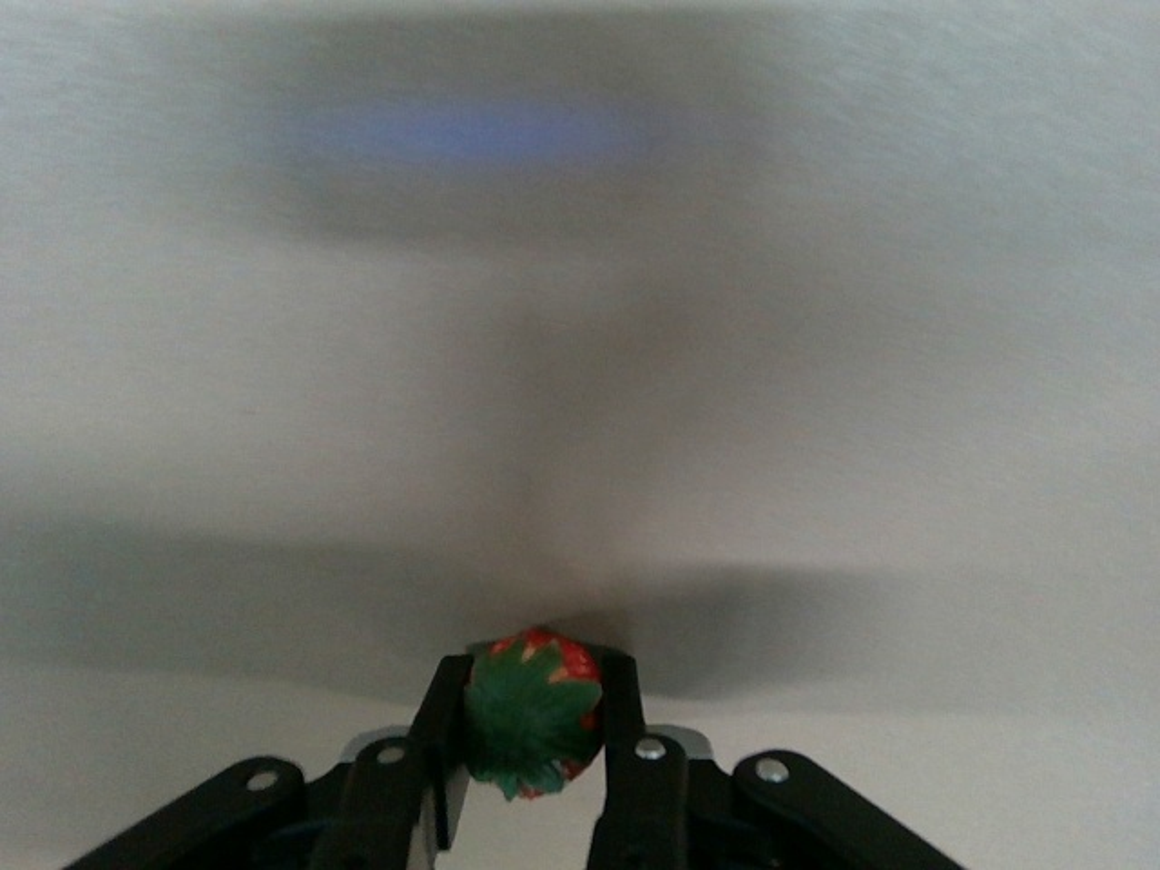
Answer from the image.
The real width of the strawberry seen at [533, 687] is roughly 2.6 cm.
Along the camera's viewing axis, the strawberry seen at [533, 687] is 13.7 cm out.
